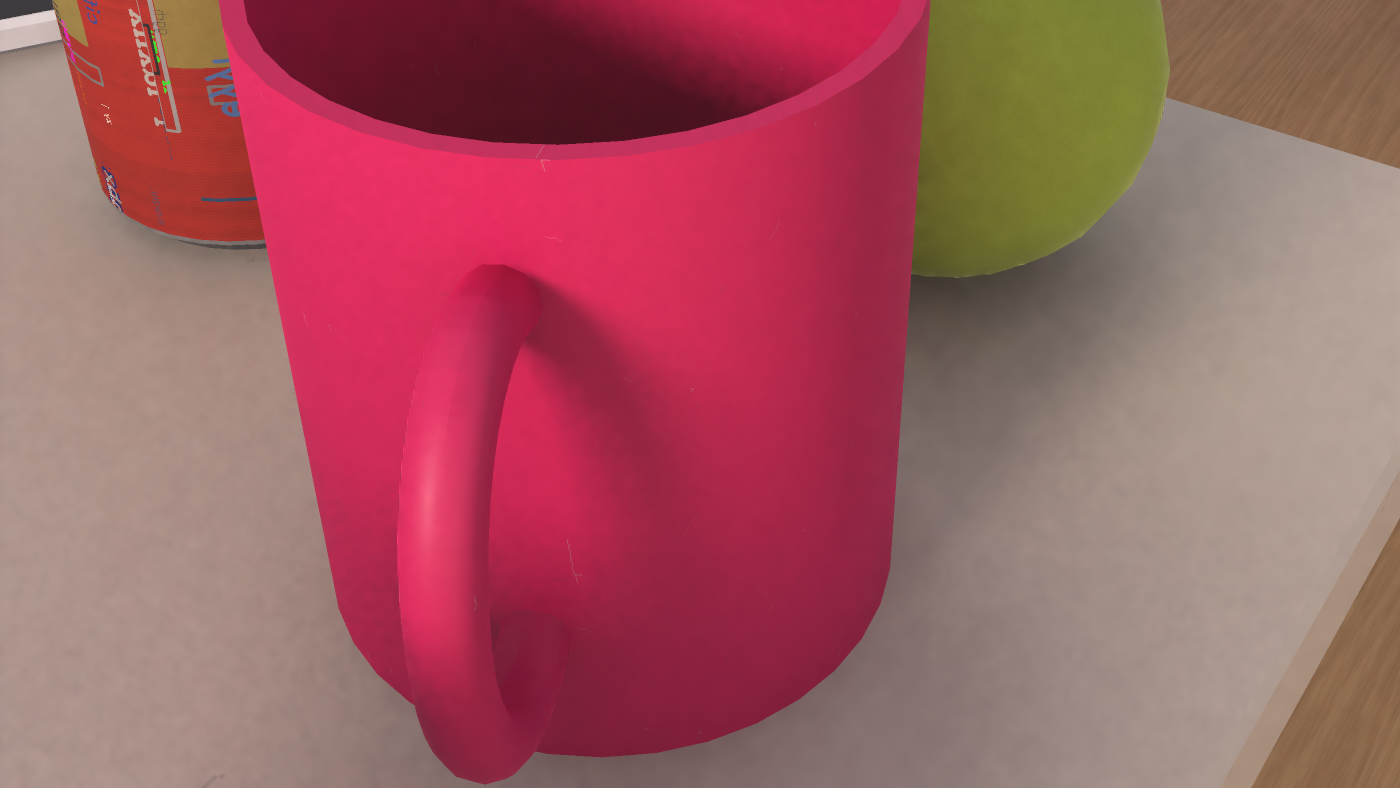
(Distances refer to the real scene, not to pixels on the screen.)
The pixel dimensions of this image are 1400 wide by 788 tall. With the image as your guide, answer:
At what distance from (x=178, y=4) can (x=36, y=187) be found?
76mm

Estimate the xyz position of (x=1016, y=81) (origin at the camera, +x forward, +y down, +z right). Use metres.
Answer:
(0.315, -0.051, 0.052)

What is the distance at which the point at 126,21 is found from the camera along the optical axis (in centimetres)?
33.8

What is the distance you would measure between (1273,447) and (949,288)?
67 millimetres

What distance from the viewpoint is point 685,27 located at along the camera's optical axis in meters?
0.296

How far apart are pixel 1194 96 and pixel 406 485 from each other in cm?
162.5

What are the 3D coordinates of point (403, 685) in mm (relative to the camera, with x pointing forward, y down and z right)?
(285, 43, -44)

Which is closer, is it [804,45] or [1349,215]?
[804,45]

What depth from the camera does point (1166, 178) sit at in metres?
0.386

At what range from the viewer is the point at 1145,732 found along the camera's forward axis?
11.02 inches

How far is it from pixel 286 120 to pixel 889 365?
0.291 feet

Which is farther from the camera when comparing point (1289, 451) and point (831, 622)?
point (1289, 451)

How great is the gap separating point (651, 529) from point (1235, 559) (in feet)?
0.354

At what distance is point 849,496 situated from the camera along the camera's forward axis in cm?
26.8

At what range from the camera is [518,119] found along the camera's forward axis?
307mm

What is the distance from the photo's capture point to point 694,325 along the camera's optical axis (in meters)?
0.229

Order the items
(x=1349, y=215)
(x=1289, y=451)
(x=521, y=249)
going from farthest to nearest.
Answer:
1. (x=1349, y=215)
2. (x=1289, y=451)
3. (x=521, y=249)

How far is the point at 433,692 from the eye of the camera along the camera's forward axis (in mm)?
215

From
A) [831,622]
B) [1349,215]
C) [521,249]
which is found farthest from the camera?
[1349,215]

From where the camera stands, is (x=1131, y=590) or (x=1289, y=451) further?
(x=1289, y=451)

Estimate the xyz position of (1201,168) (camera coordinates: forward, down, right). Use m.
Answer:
(0.389, -0.045, 0.101)

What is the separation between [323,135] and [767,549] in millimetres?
83

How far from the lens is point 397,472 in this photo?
0.252 m
